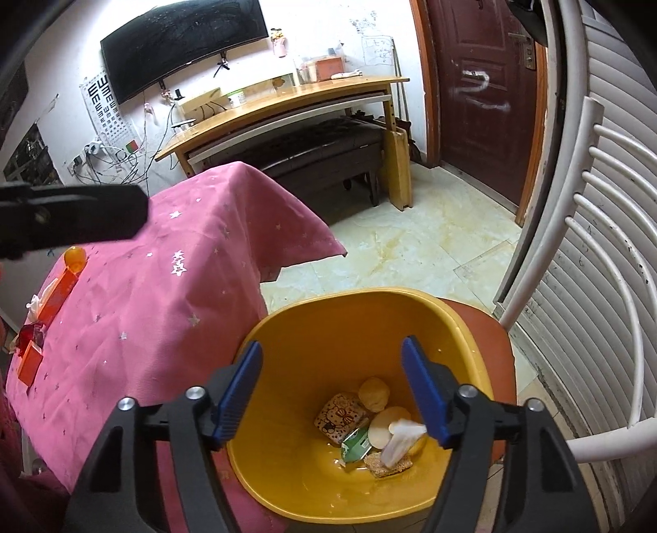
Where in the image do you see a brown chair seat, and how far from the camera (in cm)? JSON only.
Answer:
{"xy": [499, 353], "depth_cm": 36.8}

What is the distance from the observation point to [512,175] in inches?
41.84

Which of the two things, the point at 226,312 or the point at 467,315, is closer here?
the point at 226,312

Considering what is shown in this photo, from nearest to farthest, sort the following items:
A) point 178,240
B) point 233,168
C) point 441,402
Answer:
point 441,402 < point 178,240 < point 233,168

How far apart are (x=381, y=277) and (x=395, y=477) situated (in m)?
0.88

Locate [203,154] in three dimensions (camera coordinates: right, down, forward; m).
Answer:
(-0.494, -0.488, 0.806)

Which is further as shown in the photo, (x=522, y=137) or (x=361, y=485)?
(x=522, y=137)

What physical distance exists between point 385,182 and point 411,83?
897mm

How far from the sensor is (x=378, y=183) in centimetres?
138.8

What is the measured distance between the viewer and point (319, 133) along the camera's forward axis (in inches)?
44.76

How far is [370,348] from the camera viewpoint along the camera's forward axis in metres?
0.32

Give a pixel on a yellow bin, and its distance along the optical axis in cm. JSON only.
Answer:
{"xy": [329, 324], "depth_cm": 28.1}

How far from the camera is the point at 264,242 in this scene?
13.72 inches

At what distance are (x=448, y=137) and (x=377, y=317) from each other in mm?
1726

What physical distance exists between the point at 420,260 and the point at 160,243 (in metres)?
1.08

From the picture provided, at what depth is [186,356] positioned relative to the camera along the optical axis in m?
0.14

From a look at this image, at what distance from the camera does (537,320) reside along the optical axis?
1.961ft

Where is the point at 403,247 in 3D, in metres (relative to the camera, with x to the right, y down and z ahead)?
(0.360, -0.153, 1.182)

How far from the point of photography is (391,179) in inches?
50.49
